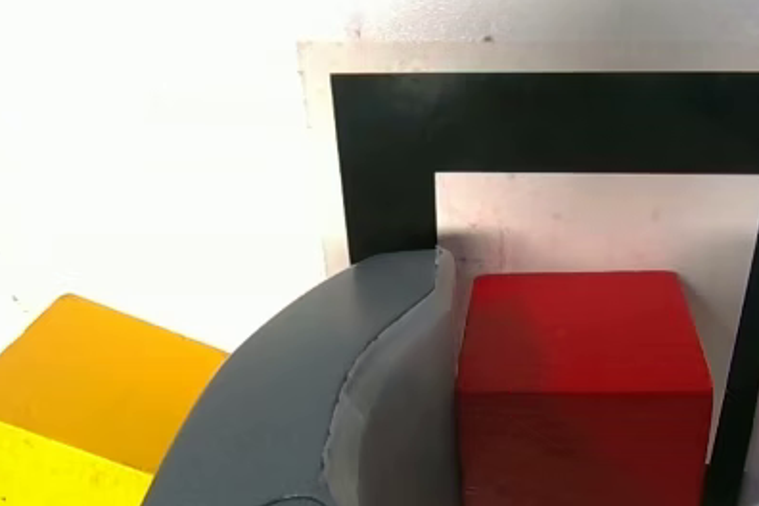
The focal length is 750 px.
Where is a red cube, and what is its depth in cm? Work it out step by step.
Position in the image: (583, 405)
Endpoints: (457, 413), (711, 409)
Size in the image = sqrt((711 - 457)^2 + (413 - 409)^2) = 254 px
Actual size: about 4.0 cm
Depth = focal length * actual size / size in the image = 750 * 4.0 / 254 = 11.8 cm
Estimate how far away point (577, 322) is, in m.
0.13
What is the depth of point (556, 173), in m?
0.14
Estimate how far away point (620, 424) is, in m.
0.12
